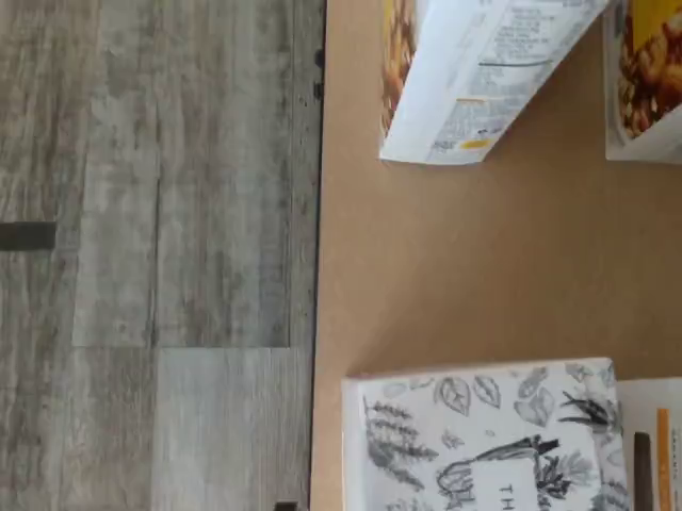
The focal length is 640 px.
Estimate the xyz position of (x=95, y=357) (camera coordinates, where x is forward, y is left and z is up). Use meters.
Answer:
(0.402, 0.158, -0.056)

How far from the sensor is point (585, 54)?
371 millimetres

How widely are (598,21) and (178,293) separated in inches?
11.83

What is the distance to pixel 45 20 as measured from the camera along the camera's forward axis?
0.440 meters

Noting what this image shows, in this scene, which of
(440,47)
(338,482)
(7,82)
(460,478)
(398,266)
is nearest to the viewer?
(460,478)

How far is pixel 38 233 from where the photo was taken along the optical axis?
16.29 inches

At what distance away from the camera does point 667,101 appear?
29.7 cm

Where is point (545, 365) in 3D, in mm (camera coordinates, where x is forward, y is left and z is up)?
(159, -48, -24)

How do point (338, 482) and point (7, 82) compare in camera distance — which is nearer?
point (338, 482)

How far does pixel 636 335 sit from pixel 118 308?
0.307 m

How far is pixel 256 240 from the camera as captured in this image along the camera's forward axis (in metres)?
0.422

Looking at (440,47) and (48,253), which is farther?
(48,253)

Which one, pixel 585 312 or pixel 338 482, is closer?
pixel 338 482

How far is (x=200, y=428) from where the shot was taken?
0.399 metres

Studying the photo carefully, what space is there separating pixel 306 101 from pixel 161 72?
100 mm

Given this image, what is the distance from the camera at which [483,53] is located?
0.231 meters

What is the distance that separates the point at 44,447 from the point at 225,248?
0.162 metres

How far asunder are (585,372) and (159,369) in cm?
30.5

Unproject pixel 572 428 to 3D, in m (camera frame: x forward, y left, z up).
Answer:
(0.154, -0.053, -0.038)

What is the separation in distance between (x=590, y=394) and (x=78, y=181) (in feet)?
1.196

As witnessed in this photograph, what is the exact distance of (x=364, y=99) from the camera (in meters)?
0.362

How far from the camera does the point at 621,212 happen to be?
359mm

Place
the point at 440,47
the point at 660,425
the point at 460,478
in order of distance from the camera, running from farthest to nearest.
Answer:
the point at 660,425
the point at 440,47
the point at 460,478
